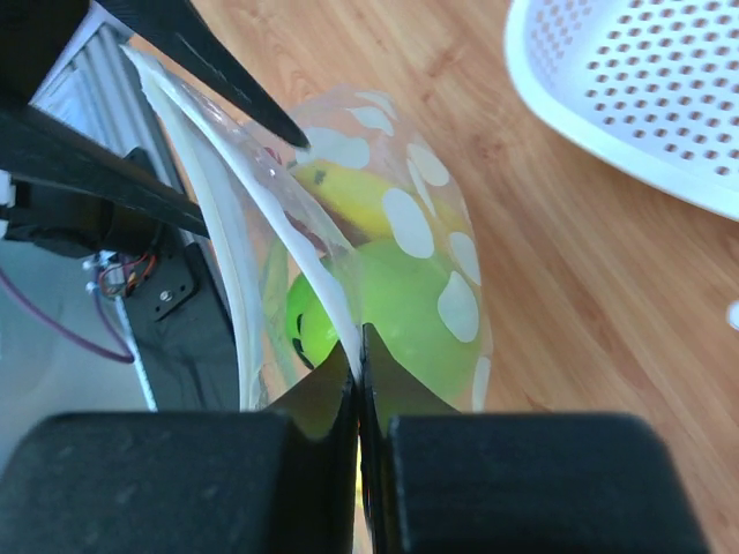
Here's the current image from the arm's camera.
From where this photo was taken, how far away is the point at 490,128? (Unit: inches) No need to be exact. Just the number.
14

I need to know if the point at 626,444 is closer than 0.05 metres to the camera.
Yes

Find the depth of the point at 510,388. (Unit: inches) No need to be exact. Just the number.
12

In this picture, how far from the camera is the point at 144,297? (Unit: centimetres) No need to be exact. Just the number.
48

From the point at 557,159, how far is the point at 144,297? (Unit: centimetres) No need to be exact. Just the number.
42

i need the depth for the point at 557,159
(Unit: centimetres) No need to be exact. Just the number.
32

